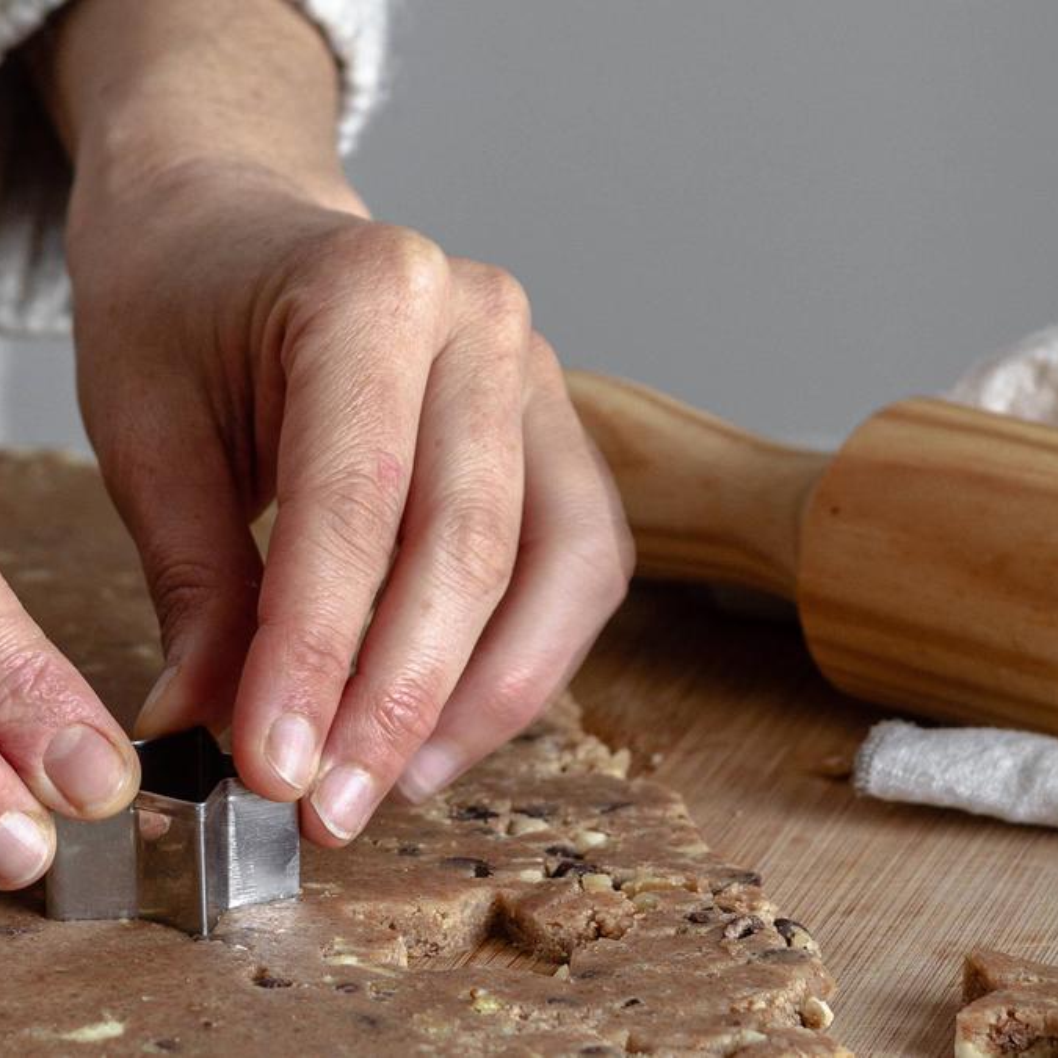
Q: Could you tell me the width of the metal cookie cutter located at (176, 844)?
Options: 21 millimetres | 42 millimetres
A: 42 millimetres
